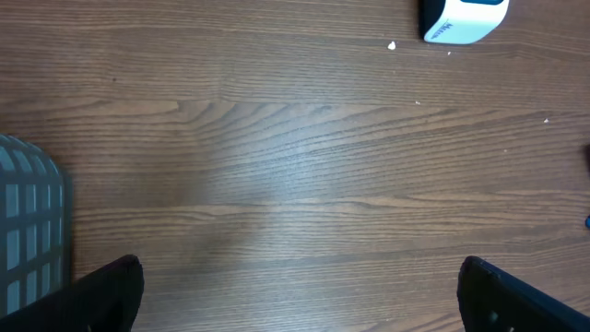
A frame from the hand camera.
50 cm — is pixel (104, 84) closer than that to the camera? (Y/N) -> Y
5 cm — is pixel (76, 283) closer than that to the camera? (Y/N) -> N
70 cm — is pixel (136, 189) closer than that to the camera? (Y/N) -> Y
20 cm — is pixel (326, 159) closer than that to the camera? (Y/N) -> N
70 cm — is pixel (317, 198) closer than that to the camera? (Y/N) -> Y
20 cm — is pixel (265, 128) closer than that to the camera? (Y/N) -> N
